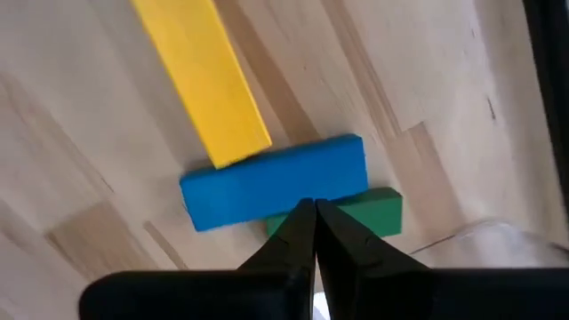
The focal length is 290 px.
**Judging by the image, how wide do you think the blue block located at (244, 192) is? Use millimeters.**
31 mm

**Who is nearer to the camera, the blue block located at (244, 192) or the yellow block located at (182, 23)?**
The yellow block

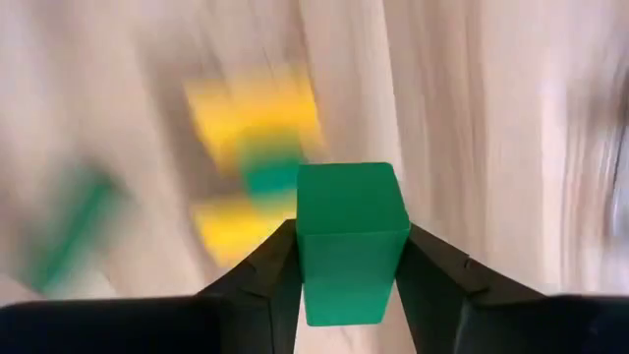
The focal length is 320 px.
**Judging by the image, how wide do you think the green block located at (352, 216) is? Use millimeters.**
28 mm

